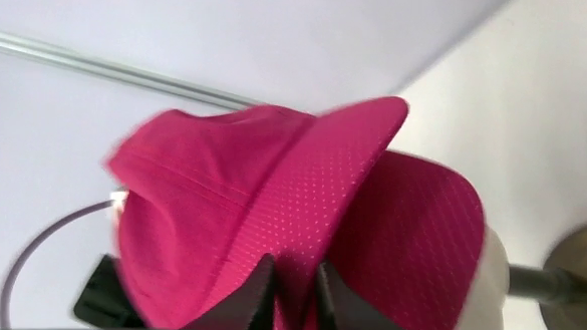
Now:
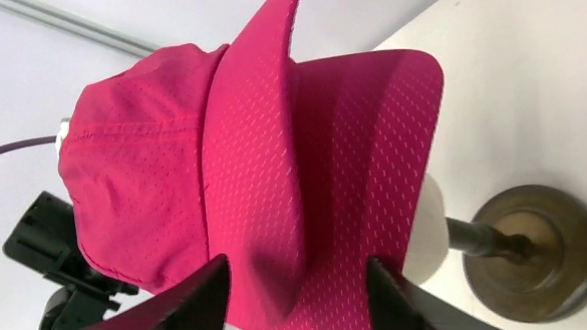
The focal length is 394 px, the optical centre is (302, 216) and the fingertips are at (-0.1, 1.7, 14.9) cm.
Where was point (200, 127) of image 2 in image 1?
[247, 207]
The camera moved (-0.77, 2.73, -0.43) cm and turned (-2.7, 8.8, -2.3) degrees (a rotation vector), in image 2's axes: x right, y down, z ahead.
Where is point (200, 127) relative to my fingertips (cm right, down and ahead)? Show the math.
Match in image 1: (247, 207)
Lens distortion: small
Corrected for the turn = (247, 207) rotated by (2.7, -8.8, 2.3) degrees = (184, 184)
Parallax in y = 184 − 127 = 57 px
Pixels from centre = 184 − 216 = -32 px
Depth = (focal length × move down − pixels from centre × move ahead) ÷ parallax = (394 × 2.73 − (-32) × (-0.43)) ÷ 57 = (1075.62 − 13.76) ÷ 57 = 1061.86 ÷ 57 = 18.6 cm
Right of the camera = (x − centre x) × depth ÷ focal length = (200 − 302) × 18.6 ÷ 394 = -4.8 cm
Down from the camera = (y − centre y) × depth ÷ focal length = (127 − 216) × 18.6 ÷ 394 = -4.2 cm
Offset = (right, down, depth) − fingertips = (-4.8, -4.2, 18.6) − (-0.1, 1.7, 14.9) = (-4.7, -5.9, 3.7) cm
Between the fingers? no
